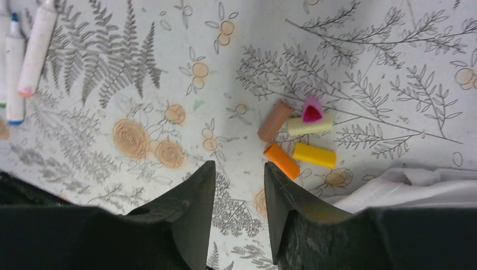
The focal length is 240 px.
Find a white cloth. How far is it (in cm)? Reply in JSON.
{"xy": [416, 188], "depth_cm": 15.8}
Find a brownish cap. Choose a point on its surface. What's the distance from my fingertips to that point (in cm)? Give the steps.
Where the fingertips would meet: at (239, 166), depth: about 14.9 cm
Brownish cap: at (282, 111), depth: about 17.3 cm
Ahead = object depth - fingertip depth = 17.3 - 14.9 = 2.4 cm
Right of the fingertips: about 3.1 cm
Down from the fingertips: about -3.6 cm
Straight-line distance = sqrt(ahead^2 + right^2 + down^2) = sqrt(2.4^2 + 3.1^2 + (-3.6)^2) = 5.3 cm
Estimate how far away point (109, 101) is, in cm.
21.8
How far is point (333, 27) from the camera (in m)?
0.153
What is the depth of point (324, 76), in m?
0.164
